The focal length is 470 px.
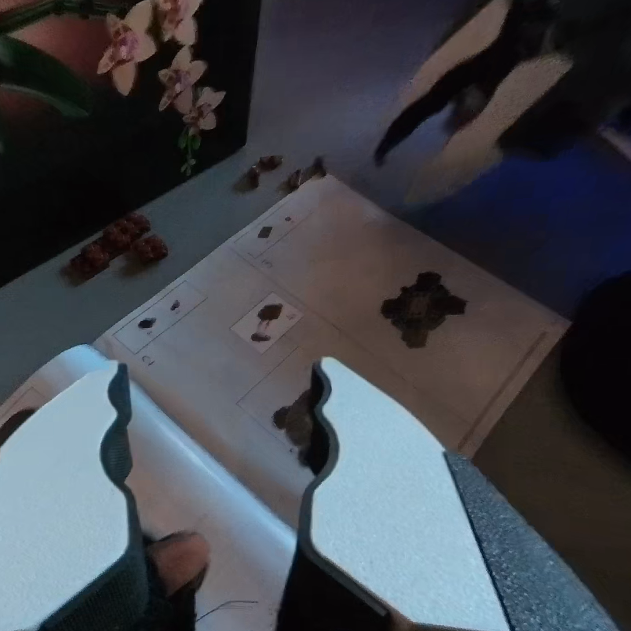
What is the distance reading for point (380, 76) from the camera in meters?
0.418

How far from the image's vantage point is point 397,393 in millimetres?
247

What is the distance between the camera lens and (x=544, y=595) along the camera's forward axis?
67mm

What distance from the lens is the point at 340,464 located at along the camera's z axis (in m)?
0.087

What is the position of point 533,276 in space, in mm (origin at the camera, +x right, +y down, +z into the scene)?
(122, -17, 318)

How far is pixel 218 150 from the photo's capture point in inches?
12.37

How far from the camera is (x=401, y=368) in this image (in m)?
0.257

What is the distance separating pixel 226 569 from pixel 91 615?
0.442 feet

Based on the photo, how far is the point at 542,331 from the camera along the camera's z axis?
0.960 feet

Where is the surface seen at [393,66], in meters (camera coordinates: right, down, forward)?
(0.051, -0.187, 0.429)

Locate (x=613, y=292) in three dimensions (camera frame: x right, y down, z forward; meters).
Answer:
(0.158, -0.006, 0.306)

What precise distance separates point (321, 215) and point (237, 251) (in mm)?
62

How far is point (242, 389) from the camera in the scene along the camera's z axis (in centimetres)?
22.8

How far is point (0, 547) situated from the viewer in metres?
0.059

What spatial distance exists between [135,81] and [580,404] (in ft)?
0.886
